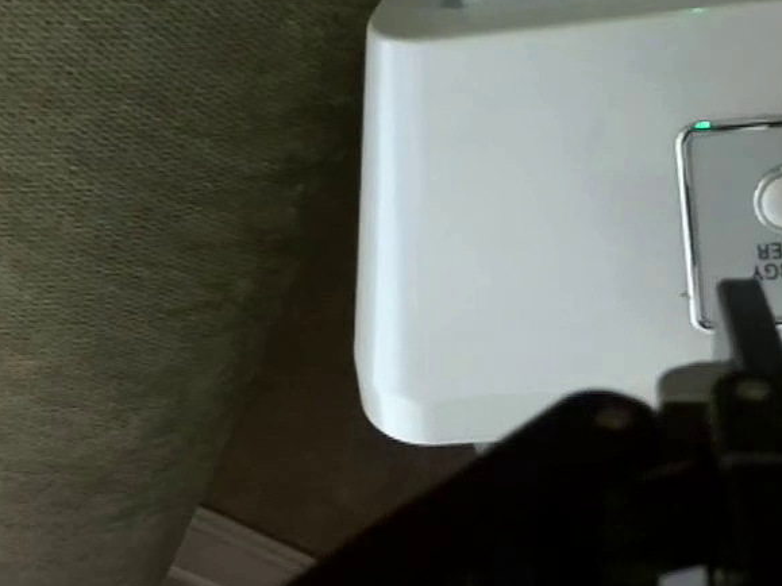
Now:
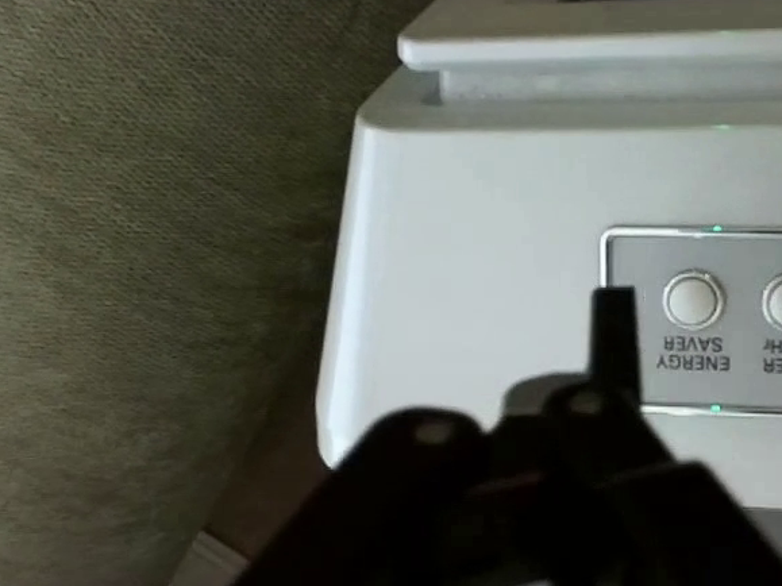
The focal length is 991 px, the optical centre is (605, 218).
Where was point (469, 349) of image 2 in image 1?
[531, 284]
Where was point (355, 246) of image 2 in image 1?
[383, 180]
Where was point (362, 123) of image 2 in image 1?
[376, 35]
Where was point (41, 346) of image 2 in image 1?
[6, 332]
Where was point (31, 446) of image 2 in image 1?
[10, 441]
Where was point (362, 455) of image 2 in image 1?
on the gripper
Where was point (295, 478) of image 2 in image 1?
[274, 436]
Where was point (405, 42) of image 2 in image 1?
out of view
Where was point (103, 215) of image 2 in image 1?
[58, 180]
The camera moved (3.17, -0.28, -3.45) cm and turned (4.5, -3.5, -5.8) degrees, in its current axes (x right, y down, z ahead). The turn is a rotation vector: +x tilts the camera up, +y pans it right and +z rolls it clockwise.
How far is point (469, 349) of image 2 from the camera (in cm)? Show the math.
In image 1: (531, 284)
Lens distortion: small
Without the rotation = (531, 284) rotated by (-4.5, 3.5, 5.8) degrees = (581, 358)
Shift in x = 581 - 469 = 112 px
Pixels from centre = 581 - 605 = -24 px
Depth = (focal length · move right - pixels from centre · move ahead) / shift = (991 · 3.17 - (-24) · (-3.45)) / 112 = (3141.47 - 82.8) / 112 = 3058.67 / 112 = 27.3 cm
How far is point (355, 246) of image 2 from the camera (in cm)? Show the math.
In image 1: (383, 180)
Lens distortion: small
Without the rotation = (383, 180) rotated by (-4.5, 3.5, 5.8) degrees = (447, 239)
Shift in x = 447 - 355 = 92 px
Pixels from centre = 447 - 605 = -158 px
Depth = (focal length · move right - pixels from centre · move ahead) / shift = (991 · 3.17 - (-158) · (-3.45)) / 92 = (3141.47 - 545.1) / 92 = 2596.37 / 92 = 28.2 cm
